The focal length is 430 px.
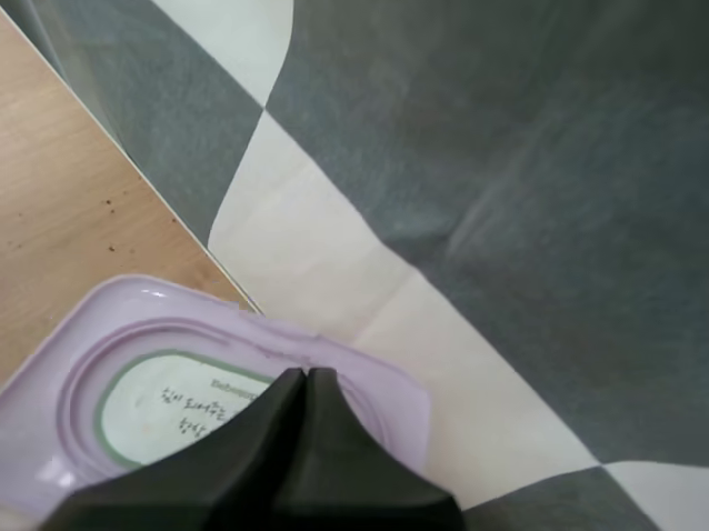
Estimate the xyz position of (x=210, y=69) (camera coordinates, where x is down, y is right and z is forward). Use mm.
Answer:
(-73, -53, 159)

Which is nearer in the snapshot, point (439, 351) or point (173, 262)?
point (439, 351)

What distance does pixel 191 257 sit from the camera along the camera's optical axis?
0.200 meters

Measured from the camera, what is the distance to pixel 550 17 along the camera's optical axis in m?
0.068

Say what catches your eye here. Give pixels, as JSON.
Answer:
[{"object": "rounded lilac lid", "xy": [77, 367]}]

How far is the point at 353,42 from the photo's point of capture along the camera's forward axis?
0.108m

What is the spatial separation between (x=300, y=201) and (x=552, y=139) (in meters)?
0.095

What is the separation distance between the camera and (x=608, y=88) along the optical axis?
6.7 centimetres

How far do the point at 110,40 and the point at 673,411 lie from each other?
23.8cm

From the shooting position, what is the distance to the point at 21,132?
20.8 centimetres

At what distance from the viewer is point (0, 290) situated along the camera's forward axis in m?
0.176

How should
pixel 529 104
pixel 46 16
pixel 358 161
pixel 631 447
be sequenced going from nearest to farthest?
pixel 529 104 → pixel 631 447 → pixel 358 161 → pixel 46 16

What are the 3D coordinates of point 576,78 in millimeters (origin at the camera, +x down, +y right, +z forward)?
(-31, 36, 70)

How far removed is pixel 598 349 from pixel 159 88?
18.6cm

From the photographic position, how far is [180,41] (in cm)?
16.2

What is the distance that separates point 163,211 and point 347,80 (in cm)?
12.9

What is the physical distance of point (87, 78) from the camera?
0.692 ft

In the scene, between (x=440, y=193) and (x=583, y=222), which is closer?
(x=583, y=222)
